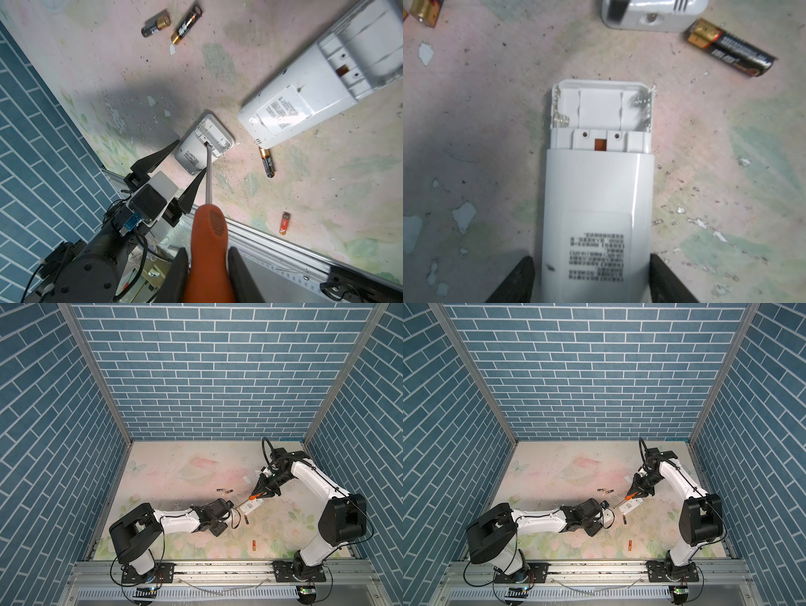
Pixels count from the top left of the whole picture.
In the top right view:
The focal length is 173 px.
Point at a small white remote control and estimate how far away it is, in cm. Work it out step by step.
Location: (597, 194)
Opposite edges: (544, 190), (652, 195)
Size in pixels = sqrt((652 - 544)^2 + (195 - 190)^2) = 108 px
Real size ≈ 5.4 cm
Depth = focal length * real size / size in pixels = 173 * 5.4 / 108 = 8.7 cm
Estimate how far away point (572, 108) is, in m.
0.097
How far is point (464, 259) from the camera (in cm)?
10.2
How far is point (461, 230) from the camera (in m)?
0.102
